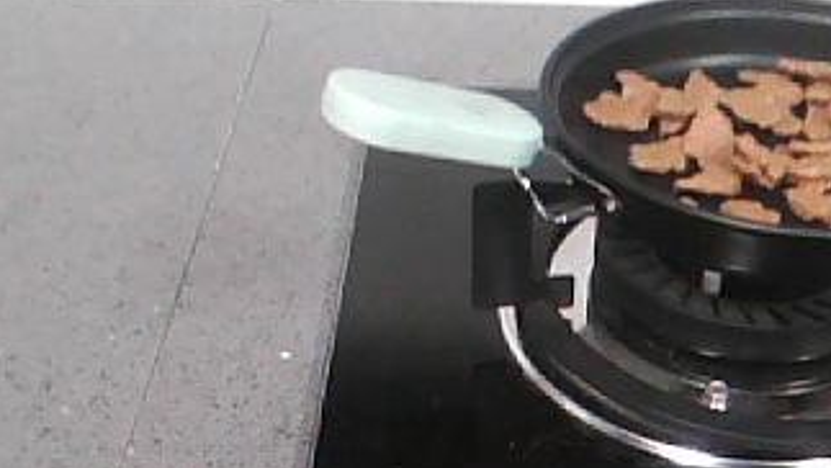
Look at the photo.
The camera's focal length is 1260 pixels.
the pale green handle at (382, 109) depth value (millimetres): 330
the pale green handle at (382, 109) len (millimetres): 62
